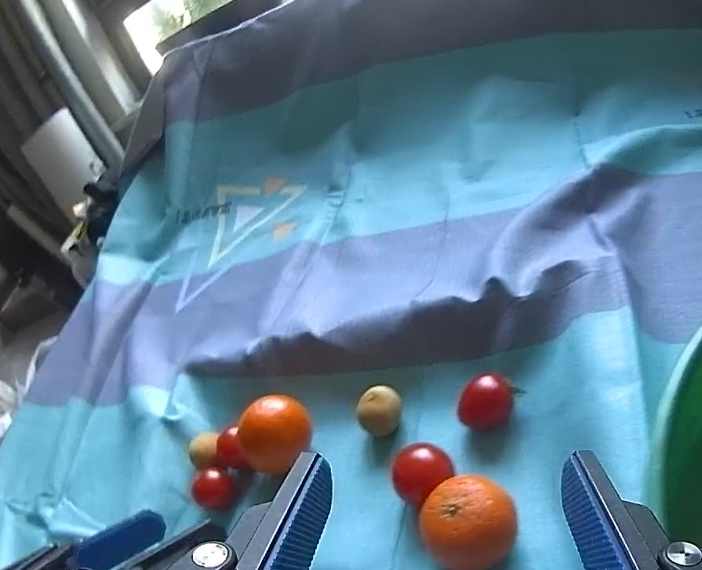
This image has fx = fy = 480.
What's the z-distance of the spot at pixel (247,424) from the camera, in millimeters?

258 millimeters

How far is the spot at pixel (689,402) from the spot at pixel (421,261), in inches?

9.4 inches

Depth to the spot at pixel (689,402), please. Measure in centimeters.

13.4 centimeters

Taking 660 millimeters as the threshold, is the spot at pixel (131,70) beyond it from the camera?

yes

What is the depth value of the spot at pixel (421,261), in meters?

0.358 meters

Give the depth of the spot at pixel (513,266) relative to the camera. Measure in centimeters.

27.0 centimeters

